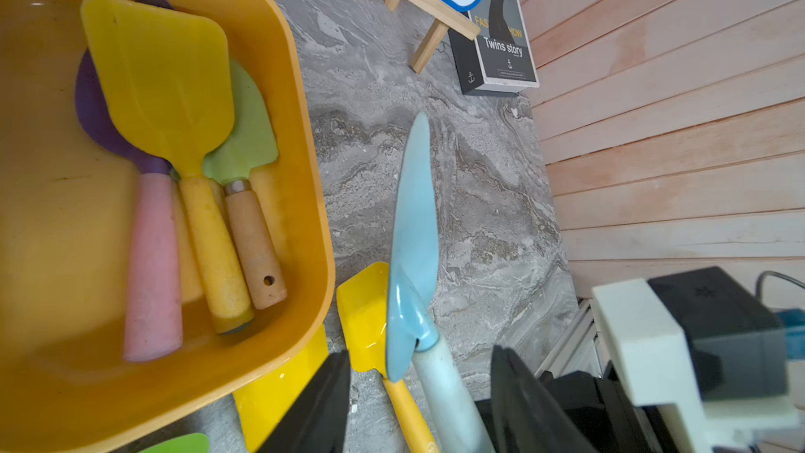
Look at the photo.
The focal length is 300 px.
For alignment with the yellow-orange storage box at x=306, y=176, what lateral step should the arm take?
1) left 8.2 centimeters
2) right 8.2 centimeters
1
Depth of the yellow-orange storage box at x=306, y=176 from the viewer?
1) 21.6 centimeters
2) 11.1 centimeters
1
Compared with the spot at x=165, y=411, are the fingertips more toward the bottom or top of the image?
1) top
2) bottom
1
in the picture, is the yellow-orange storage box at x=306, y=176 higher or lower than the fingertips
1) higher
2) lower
1
